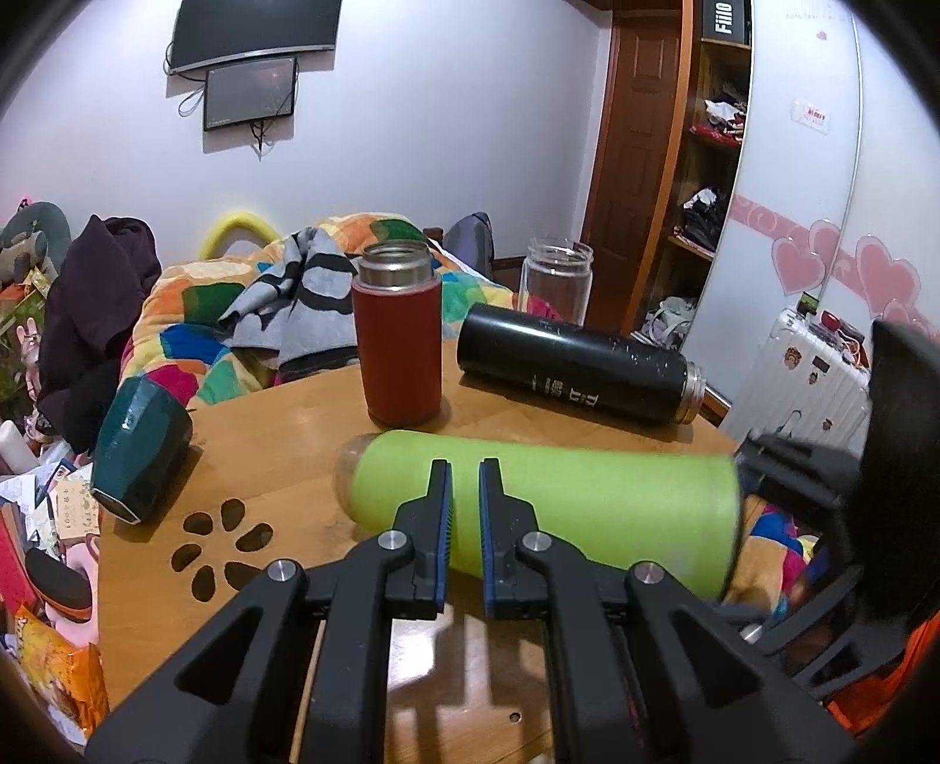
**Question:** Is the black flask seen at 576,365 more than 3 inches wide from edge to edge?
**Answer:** no

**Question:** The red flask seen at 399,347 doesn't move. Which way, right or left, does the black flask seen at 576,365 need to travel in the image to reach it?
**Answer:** left

